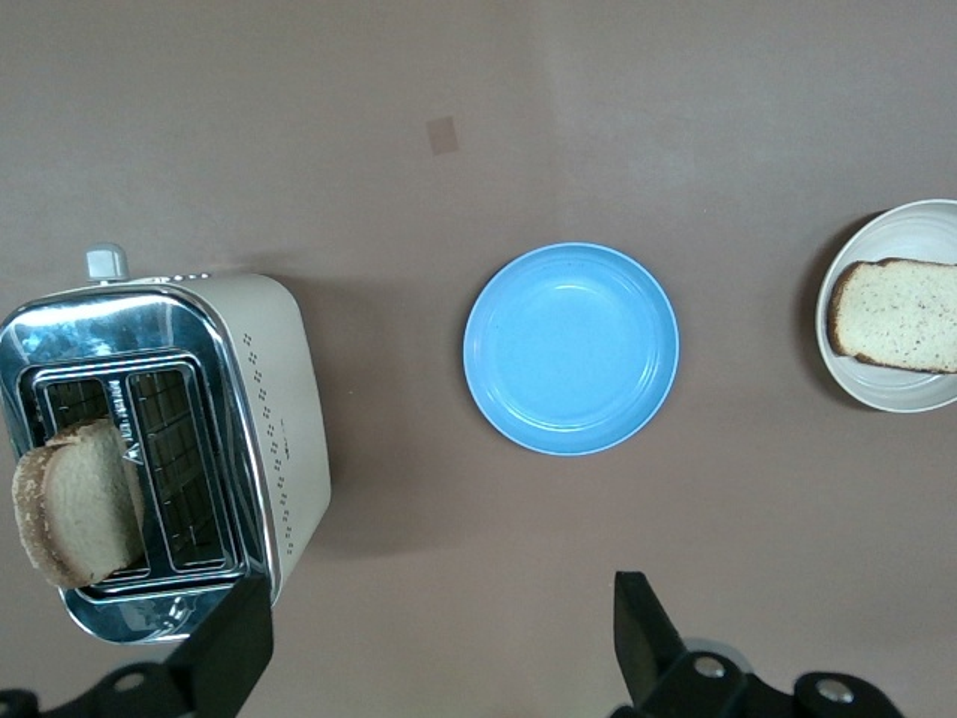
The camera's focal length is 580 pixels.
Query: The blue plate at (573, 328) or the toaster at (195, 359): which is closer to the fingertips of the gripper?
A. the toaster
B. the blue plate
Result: A.
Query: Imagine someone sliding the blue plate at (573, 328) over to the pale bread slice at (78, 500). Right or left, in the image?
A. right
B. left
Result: B.
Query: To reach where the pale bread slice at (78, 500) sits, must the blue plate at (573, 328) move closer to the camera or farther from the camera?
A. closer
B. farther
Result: A.
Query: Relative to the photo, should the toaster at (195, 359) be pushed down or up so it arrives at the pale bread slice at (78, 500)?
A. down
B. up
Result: A.
